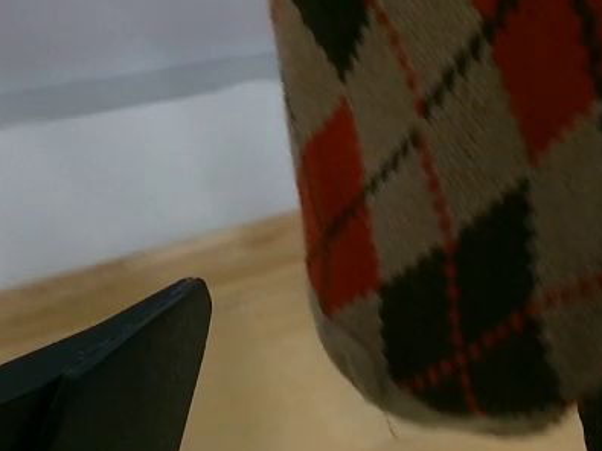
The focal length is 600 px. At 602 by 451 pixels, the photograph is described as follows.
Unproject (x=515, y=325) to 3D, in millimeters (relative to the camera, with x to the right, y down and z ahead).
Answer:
(32, 15, 85)

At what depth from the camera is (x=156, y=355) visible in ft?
0.40

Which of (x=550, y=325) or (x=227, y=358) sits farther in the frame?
(x=227, y=358)

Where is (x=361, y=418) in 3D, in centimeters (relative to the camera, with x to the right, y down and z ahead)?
(2.7, 8.5, 26.3)

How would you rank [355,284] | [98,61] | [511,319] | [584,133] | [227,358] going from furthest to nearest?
[98,61], [227,358], [355,284], [511,319], [584,133]

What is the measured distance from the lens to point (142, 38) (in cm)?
33.8

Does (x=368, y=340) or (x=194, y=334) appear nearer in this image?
(x=368, y=340)

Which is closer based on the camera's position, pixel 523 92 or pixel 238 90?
pixel 523 92

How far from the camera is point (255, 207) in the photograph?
12.35 inches

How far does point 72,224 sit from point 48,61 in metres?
0.10

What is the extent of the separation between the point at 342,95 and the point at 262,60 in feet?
0.95

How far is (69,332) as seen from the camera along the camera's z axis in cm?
24.1

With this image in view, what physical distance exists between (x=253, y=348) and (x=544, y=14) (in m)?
0.23

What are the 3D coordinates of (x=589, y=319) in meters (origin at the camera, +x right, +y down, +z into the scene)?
(0.039, 0.013, 0.076)

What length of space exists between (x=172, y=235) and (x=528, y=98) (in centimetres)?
24.7

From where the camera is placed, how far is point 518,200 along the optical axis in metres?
0.08

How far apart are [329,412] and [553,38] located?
0.22m

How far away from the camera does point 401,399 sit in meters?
0.11

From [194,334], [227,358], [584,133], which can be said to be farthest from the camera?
[227,358]

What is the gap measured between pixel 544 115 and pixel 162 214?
255 mm

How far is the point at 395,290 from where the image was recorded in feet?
0.34

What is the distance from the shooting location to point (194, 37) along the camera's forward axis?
35.0 centimetres

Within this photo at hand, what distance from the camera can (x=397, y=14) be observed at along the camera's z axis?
8.1 cm
